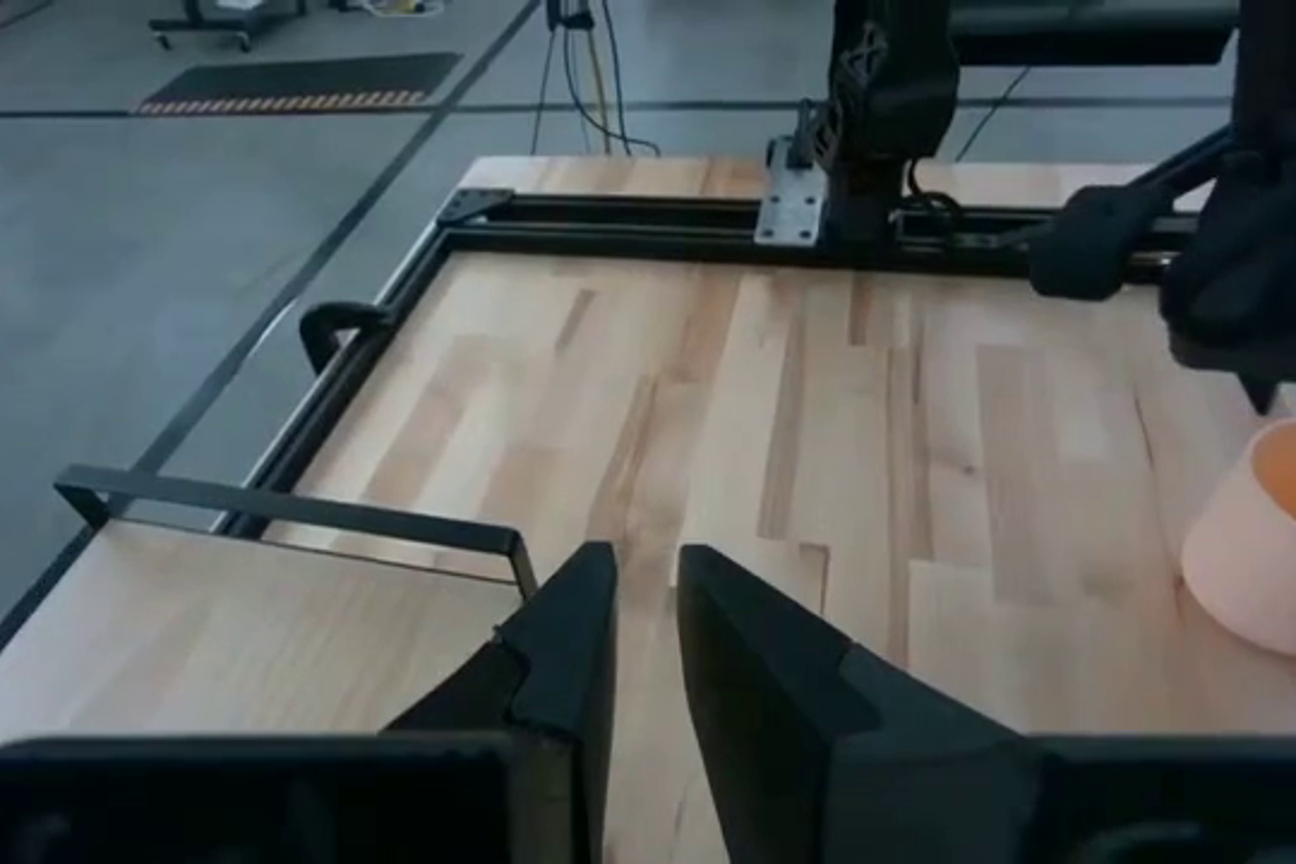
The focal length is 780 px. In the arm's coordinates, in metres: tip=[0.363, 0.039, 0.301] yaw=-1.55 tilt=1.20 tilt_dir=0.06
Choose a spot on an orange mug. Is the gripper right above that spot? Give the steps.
Orange mug: at (1258, 550)
Going straight down, the gripper lands: below the picture
Offset right in the picture ~ 0.279 m
Offset up in the picture ~ 0.162 m
Picture right, in the arm's axes = (cos(yaw), sin(yaw)) = (cos(-1.55), sin(-1.55)) = (0.021, -1.000)
Picture up, in the arm's axes = (-sin(yaw), cos(yaw)) = (1.000, 0.021)
Move = offset right * picture right + offset up * picture up = 0.279 * (0.021, -1.000) + 0.162 * (1.000, 0.021) = (0.168, -0.276) m
New position = tip + move = (0.363, 0.039) + (0.168, -0.276) = (0.531, -0.237) m
Length of the move = sqrt(0.168**2 + (-0.276)**2) = 0.323 m
Lined up (within 0.02 m)? 0.323 >= 0.02, so no
